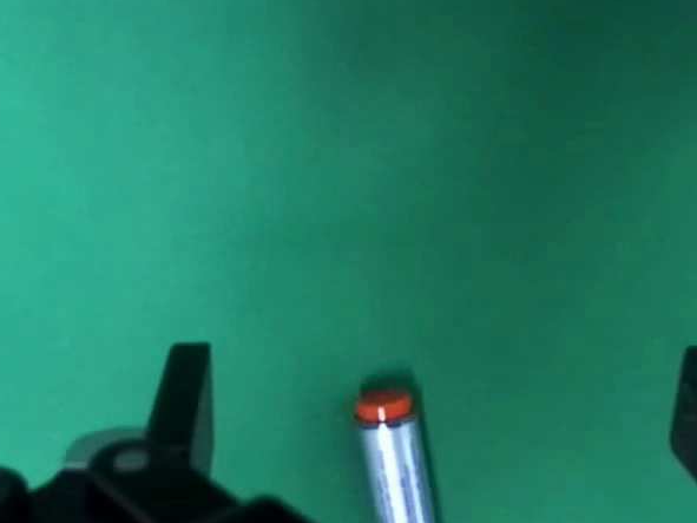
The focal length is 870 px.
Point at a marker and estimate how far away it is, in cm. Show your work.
Pixel: (401, 496)
Edge pixels: (369, 478), (429, 467)
Apparent span = sqrt((429 - 369)^2 + (478 - 467)^2) = 61 px
Real span: about 1.9 cm
Depth = focal length * real span / apparent span = 870 * 1.9 / 61 = 27.1 cm
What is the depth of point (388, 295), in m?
0.270
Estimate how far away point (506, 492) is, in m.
0.278
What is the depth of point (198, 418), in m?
0.131
